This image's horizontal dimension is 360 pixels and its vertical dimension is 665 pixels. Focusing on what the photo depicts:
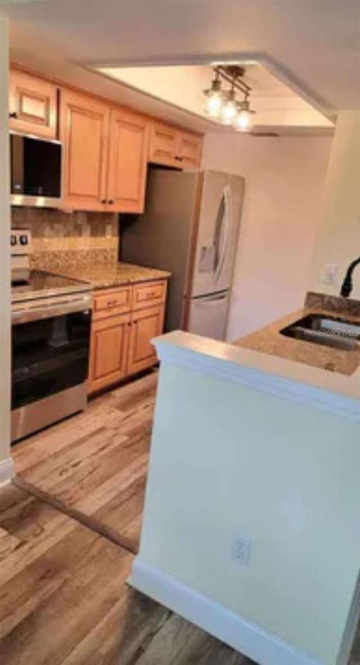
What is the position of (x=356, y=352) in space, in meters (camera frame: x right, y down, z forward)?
(0.82, 0.09, 2.21)

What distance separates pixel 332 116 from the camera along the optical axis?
9.89 feet

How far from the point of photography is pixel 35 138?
272 cm

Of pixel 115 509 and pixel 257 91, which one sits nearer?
pixel 115 509

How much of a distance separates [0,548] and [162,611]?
29.5 inches

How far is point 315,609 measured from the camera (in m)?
1.50

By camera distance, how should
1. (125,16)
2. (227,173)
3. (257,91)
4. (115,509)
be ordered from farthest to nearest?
(227,173)
(257,91)
(115,509)
(125,16)

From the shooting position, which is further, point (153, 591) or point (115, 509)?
point (115, 509)

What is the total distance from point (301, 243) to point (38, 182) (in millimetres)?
2432

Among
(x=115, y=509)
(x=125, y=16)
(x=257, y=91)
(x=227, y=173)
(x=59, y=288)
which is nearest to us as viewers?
(x=125, y=16)

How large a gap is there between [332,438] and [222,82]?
2669 millimetres

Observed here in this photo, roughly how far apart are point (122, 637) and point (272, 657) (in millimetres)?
519

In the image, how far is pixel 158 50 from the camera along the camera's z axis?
83.4 inches

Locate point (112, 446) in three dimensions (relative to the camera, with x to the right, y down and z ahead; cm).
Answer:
(-42, 70, 296)

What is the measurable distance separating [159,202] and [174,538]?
9.39ft

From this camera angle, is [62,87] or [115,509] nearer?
[115,509]

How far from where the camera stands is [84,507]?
2352mm

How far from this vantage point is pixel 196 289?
13.4ft

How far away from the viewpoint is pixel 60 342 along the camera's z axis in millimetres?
2990

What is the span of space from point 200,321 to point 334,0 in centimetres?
304

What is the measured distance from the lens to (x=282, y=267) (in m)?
4.42

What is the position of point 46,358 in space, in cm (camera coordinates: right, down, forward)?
(-81, 16, 289)

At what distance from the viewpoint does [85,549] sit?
2.08 m
